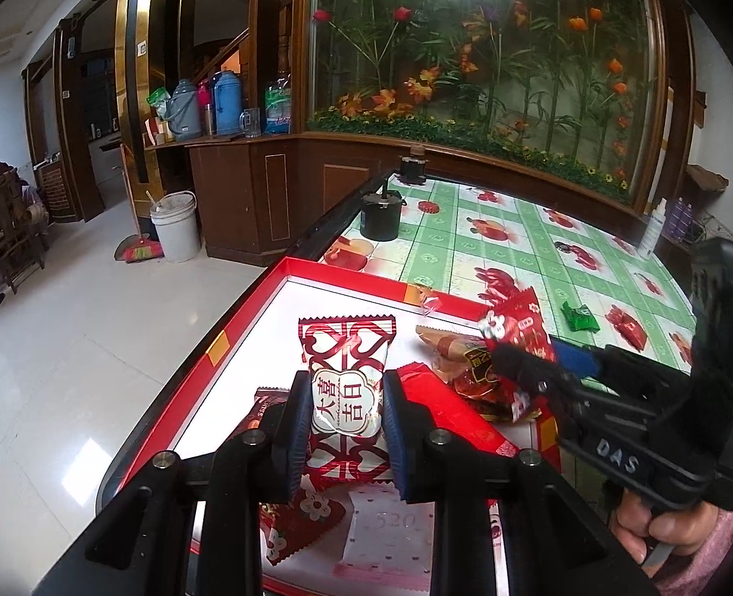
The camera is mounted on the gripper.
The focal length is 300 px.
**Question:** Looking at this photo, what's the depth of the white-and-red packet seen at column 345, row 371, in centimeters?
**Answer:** The camera is 11.6 cm from the white-and-red packet seen at column 345, row 371.

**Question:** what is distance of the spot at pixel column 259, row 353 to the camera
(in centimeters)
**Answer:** Looks like 23.4 cm.

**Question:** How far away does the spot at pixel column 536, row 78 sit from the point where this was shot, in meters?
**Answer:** Maybe 0.943 m.

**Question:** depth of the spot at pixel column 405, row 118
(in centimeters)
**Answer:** Estimated at 121.4 cm.

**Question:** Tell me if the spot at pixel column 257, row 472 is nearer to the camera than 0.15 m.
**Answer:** Yes

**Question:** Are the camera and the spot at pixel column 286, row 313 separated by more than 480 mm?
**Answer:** No

